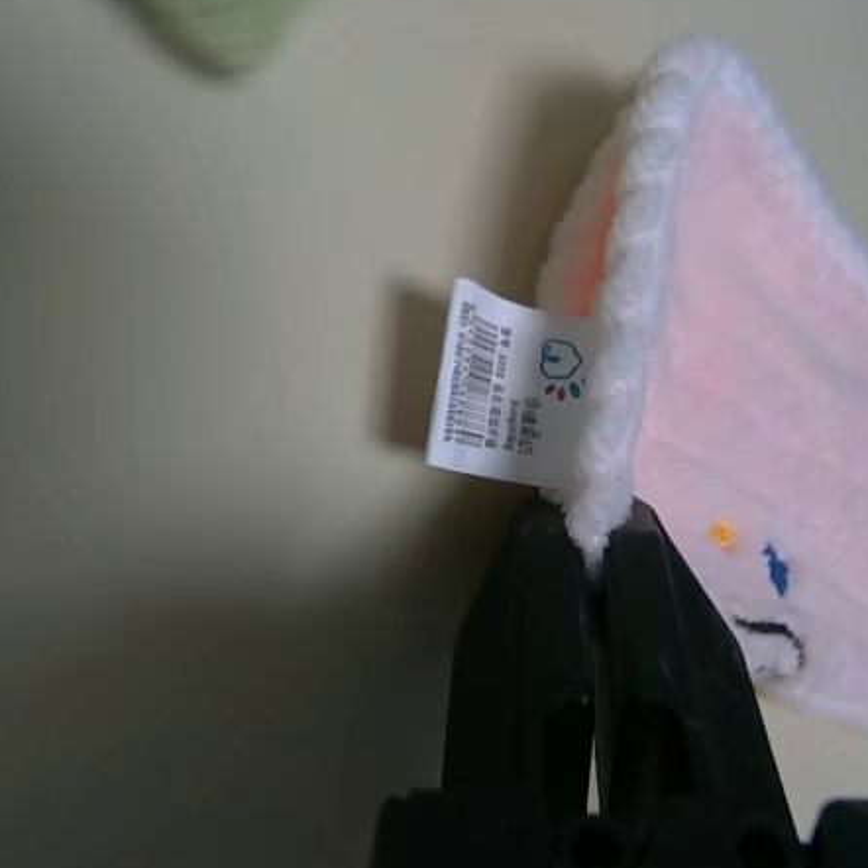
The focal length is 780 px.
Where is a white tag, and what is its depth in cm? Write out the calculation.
Position in the image: (513, 379)
Opposite edges: (496, 478), (525, 307)
Apparent size = √((525 − 496)² + (478 − 307)²) = 173 px
Real size ≈ 2.7 cm
Depth = focal length × real size ÷ apparent size = 780 × 2.7 ÷ 173 = 12.2 cm
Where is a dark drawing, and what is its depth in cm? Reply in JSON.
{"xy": [764, 635], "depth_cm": 16.8}
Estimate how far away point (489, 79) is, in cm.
14.2
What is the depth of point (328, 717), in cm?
11.3
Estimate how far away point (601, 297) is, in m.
0.12
